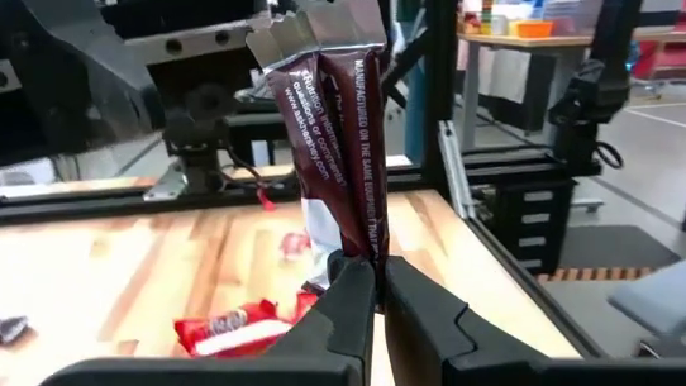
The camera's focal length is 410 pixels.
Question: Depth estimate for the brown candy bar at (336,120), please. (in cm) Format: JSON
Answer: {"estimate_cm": 10.0}

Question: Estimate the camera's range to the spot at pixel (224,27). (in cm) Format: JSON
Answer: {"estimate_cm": 17.2}

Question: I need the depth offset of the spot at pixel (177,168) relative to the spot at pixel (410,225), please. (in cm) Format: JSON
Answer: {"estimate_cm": 15.1}

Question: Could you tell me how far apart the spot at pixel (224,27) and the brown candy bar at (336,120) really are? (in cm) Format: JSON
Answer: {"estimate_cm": 10.0}

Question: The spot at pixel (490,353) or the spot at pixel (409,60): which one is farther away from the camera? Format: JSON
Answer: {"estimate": "spot at pixel (409,60)"}

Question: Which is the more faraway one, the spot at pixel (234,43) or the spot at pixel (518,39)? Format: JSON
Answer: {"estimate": "spot at pixel (518,39)"}

